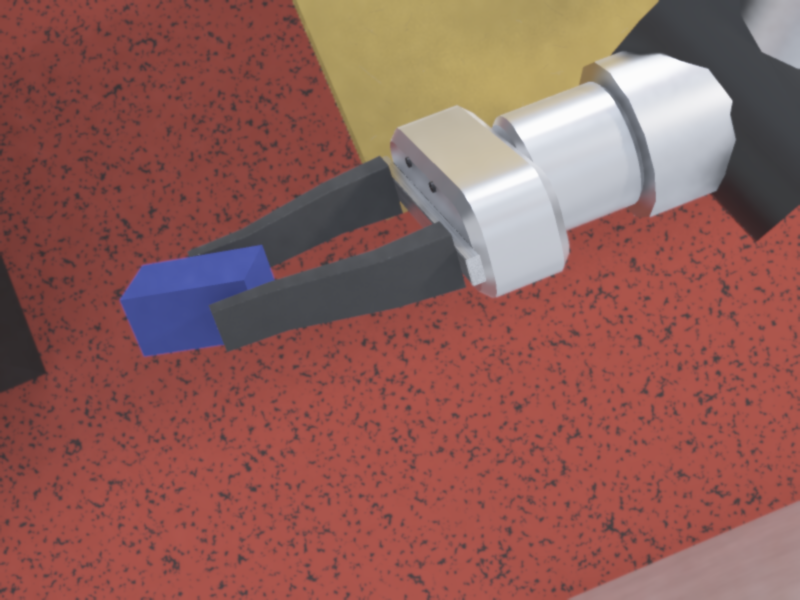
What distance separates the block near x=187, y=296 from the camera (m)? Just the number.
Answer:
0.540
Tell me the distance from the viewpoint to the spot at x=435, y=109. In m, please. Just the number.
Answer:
0.727
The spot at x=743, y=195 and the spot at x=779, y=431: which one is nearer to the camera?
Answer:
spot at x=743, y=195
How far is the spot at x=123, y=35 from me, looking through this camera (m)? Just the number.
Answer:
1.557
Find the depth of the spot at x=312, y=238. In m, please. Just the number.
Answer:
0.597
